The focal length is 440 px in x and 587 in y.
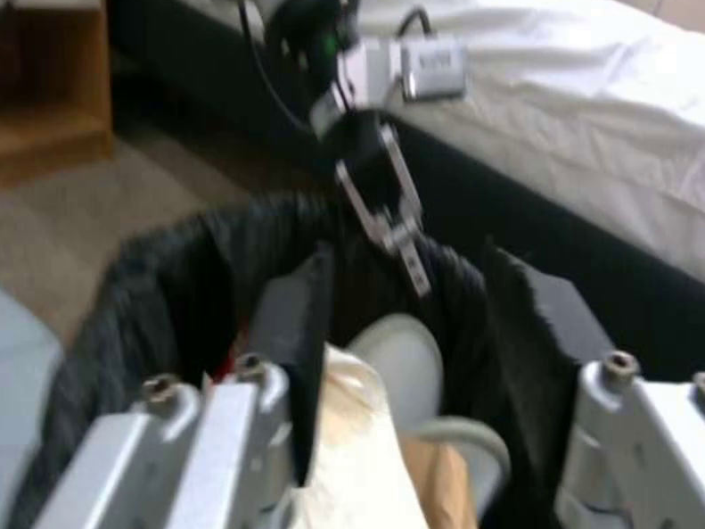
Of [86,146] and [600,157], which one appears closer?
[600,157]

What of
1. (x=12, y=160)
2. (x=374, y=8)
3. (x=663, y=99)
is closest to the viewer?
(x=663, y=99)

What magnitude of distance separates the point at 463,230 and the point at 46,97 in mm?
1198

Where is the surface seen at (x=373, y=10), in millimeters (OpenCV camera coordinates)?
(37, -317, 722)

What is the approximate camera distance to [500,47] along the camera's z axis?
0.63m

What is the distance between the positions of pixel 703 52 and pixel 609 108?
12.8 cm

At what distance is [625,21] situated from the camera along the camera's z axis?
1.917ft

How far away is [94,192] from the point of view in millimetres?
1084

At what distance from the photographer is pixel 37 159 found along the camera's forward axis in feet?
3.57

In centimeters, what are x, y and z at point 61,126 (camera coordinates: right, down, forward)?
(-74.3, -26.5, 115.1)

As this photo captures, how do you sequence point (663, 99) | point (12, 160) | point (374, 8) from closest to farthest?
point (663, 99), point (374, 8), point (12, 160)

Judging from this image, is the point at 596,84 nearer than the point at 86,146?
Yes

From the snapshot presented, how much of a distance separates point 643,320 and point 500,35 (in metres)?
0.40

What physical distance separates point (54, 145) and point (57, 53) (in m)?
0.23

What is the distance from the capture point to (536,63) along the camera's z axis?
2.031 feet

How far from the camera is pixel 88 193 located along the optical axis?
3.528 ft

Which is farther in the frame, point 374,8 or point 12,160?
point 12,160

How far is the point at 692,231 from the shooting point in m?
0.57

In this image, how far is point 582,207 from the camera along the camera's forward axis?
645 millimetres

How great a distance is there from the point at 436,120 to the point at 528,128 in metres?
0.15

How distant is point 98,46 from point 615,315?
4.149 ft

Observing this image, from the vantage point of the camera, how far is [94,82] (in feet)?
3.88

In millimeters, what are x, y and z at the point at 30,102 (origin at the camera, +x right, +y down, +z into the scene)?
(-860, -325, 1210)
